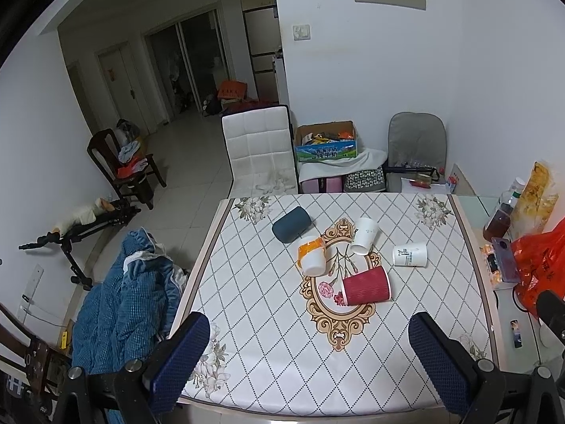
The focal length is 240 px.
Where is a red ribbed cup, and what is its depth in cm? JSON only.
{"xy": [368, 286], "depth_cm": 54.6}
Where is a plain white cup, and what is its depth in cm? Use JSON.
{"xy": [366, 227], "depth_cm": 67.0}
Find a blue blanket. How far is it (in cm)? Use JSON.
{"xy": [123, 313], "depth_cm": 85.0}
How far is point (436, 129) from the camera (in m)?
1.25
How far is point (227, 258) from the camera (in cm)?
72.1
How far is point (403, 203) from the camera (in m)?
0.81
